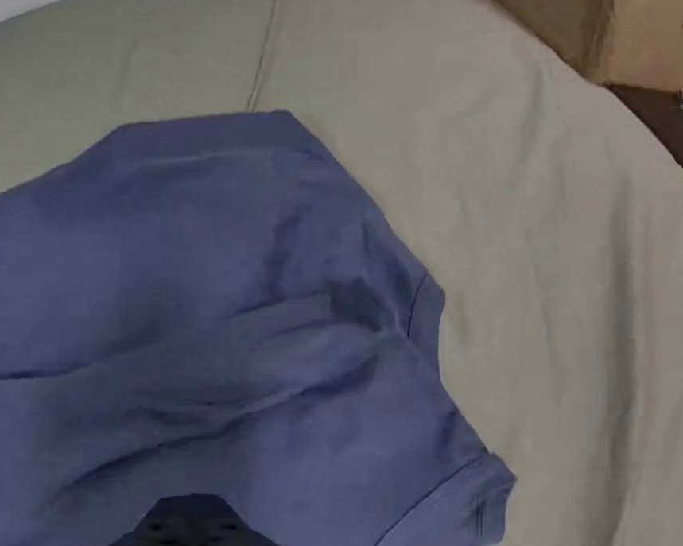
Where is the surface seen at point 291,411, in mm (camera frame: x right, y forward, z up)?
(-23, 216, -68)

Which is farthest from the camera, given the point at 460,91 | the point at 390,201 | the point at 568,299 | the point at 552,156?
the point at 460,91

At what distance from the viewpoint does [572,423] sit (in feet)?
0.766

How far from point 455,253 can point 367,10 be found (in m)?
0.400

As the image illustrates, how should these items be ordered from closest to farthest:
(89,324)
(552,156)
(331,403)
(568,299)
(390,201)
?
1. (331,403)
2. (89,324)
3. (568,299)
4. (390,201)
5. (552,156)

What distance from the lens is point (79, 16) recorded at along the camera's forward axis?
0.605m

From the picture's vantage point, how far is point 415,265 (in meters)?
0.285

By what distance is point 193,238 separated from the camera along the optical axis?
28.6 cm

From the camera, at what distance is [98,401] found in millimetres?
211

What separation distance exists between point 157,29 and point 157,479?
0.562 m

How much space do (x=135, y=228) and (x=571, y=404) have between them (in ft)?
0.992

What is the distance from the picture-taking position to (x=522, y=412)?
0.236 metres

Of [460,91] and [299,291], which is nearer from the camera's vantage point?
[299,291]

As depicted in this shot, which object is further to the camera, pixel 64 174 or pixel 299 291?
pixel 64 174

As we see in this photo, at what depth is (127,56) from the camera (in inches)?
18.69

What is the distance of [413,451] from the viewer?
8.41 inches

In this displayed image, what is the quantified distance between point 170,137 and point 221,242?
119 millimetres

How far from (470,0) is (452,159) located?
15.63 inches

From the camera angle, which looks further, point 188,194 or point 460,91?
point 460,91

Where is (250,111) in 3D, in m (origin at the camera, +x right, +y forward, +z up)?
(-0.074, 0.386, 0.145)

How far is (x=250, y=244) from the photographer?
28.5 cm

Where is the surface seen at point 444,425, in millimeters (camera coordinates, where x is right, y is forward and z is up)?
(56, 224, -75)

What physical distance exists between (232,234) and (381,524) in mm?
195
